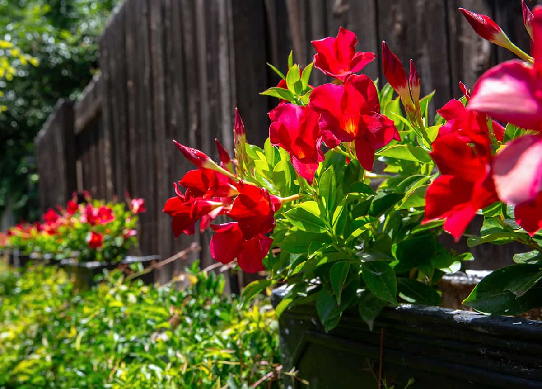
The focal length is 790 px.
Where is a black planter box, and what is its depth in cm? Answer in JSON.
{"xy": [98, 267], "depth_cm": 279.0}
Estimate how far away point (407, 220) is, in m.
0.993
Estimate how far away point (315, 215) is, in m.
0.849
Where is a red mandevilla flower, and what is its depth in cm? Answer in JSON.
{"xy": [460, 182], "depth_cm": 61.9}
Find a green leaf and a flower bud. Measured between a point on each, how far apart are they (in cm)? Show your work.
Green leaf: pixel (406, 153), depth ≈ 86.2 cm
Flower bud: pixel (395, 74), depth ≈ 80.7 cm
Gap in the image plane ≈ 8.0 cm
Depth gap = 86.2 - 80.7 = 5.5 cm
Total distance = √(gap in the image plane² + depth gap²) = √(8.0² + 5.5²) = 9.7 cm
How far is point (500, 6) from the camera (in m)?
1.314
